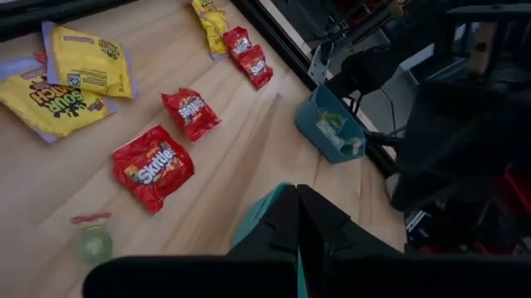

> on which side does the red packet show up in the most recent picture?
left
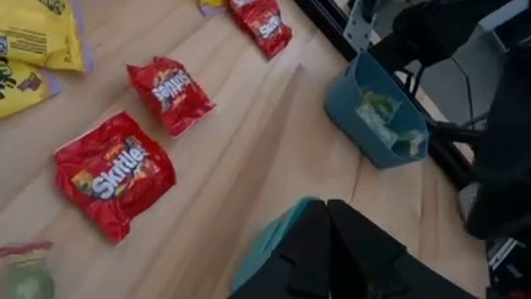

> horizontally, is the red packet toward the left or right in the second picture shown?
left
